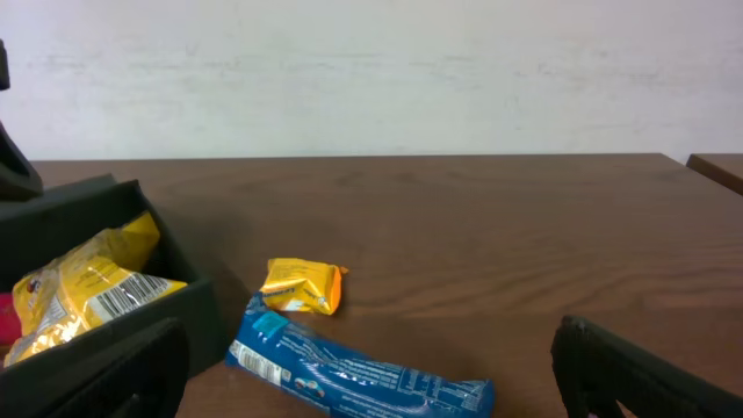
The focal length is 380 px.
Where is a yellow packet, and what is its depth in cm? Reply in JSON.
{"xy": [300, 288], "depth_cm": 30.8}
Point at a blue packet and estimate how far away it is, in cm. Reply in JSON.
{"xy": [354, 387], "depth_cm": 22.2}
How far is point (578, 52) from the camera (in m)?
0.552
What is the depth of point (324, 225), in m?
0.435
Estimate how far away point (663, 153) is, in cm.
63.2
